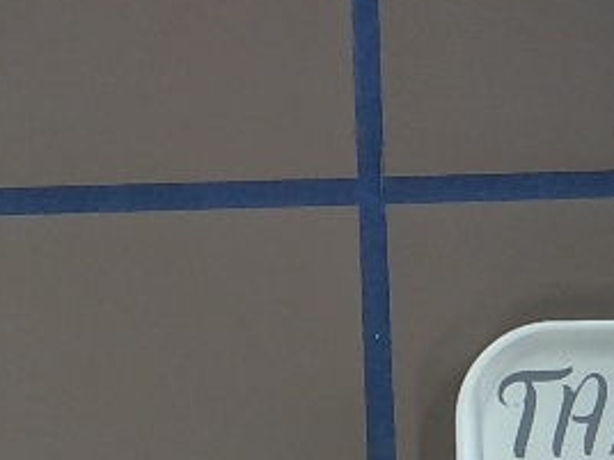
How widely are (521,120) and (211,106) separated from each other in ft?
0.370

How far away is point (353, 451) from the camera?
380 mm

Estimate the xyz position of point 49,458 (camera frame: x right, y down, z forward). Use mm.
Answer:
(-91, 81, 376)

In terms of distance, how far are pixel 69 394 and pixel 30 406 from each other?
1.4 centimetres

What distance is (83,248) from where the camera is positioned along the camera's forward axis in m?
0.381

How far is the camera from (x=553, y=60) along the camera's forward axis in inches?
15.44

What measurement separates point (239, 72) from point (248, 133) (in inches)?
0.90

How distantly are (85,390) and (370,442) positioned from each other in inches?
4.05

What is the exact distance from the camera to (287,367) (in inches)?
15.00

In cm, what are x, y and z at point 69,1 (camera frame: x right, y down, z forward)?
(-8.7, -8.4, 38.7)

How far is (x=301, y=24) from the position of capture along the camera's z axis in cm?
39.0

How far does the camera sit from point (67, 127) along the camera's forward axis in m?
0.384

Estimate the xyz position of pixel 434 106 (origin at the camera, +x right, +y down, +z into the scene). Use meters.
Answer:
(0.046, -0.045, 0.389)

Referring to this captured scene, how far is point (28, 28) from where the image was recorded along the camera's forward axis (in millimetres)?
386

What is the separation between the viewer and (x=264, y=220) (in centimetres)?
38.4

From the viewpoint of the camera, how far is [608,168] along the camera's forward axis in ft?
1.280

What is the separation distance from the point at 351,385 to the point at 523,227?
0.084m
